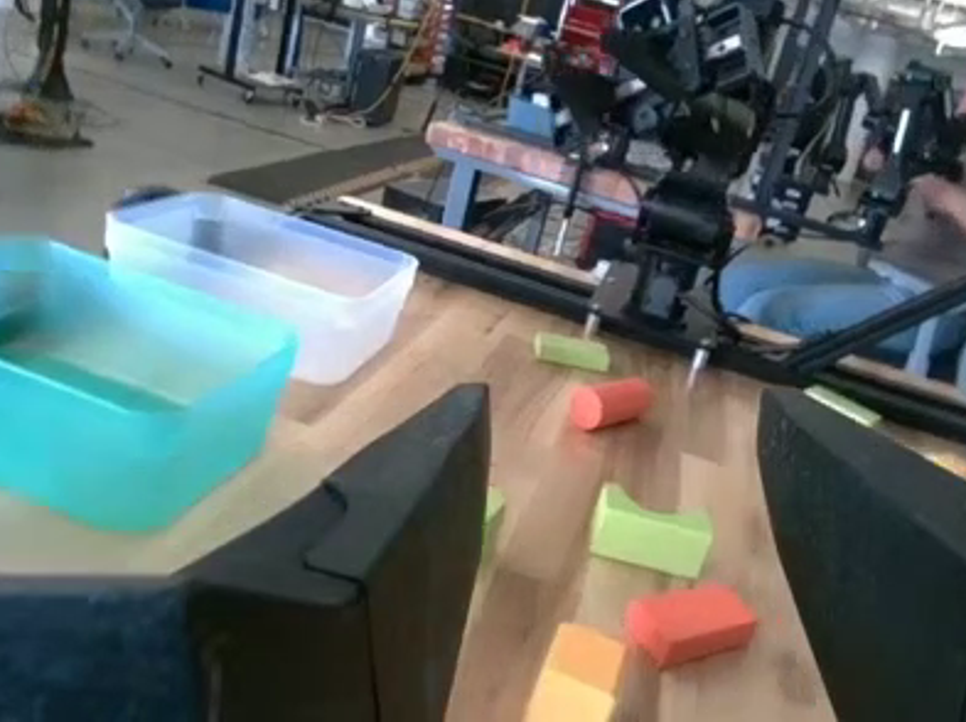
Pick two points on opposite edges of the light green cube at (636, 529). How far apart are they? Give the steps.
Real span ≈ 6.3 cm
Endpoints: (595, 515), (707, 553)
Span in pixels = √((707 - 595)² + (553 - 515)²) = 118 px
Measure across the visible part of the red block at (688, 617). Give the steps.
Real span ≈ 3.1 cm
Endpoints: (682, 591), (699, 657)
Span in pixels = √((699 - 682)² + (657 - 591)²) = 68 px
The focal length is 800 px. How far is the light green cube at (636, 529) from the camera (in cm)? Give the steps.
Distance = focal length × real span / span in pixels = 800 × 6.3 / 118 = 42.7 cm
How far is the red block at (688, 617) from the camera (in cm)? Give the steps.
Distance = focal length × real span / span in pixels = 800 × 3.1 / 68 = 36.5 cm
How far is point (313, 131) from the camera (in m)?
4.524
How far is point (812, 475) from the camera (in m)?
0.090
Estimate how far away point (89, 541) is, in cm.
33.9
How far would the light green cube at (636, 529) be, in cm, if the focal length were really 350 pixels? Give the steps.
Distance = focal length × real span / span in pixels = 350 × 6.3 / 118 = 18.7 cm
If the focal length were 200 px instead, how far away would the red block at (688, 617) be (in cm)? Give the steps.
Distance = focal length × real span / span in pixels = 200 × 3.1 / 68 = 9.1 cm
